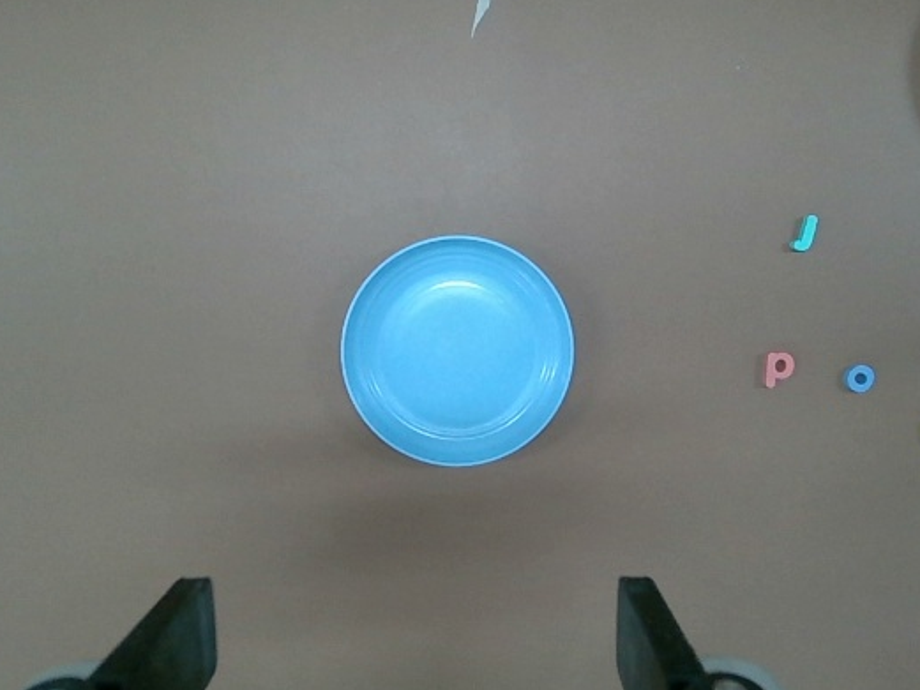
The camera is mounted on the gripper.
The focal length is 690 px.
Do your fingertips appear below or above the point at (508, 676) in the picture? The fingertips appear above the point at (508, 676) in the picture.
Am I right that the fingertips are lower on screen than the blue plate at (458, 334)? Yes.
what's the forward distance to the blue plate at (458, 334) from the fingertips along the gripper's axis Measured along the approach axis, the fingertips are short of the blue plate at (458, 334) by 0.437m.
